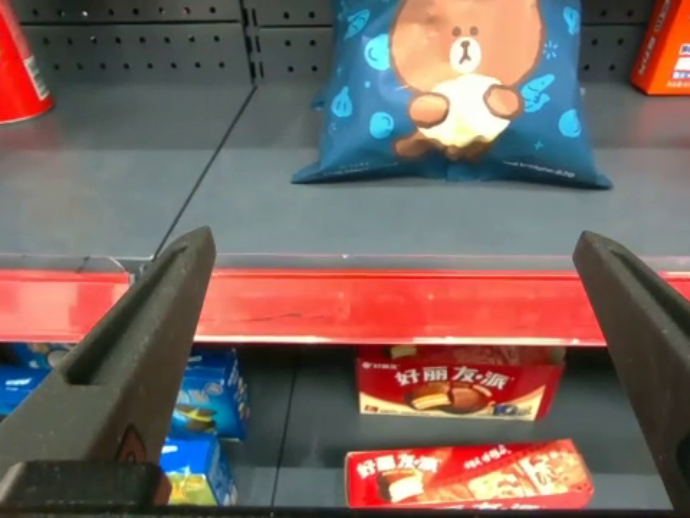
For point (107, 154) versus the blue bag located at (453, 87), closer to the camera is the blue bag located at (453, 87).
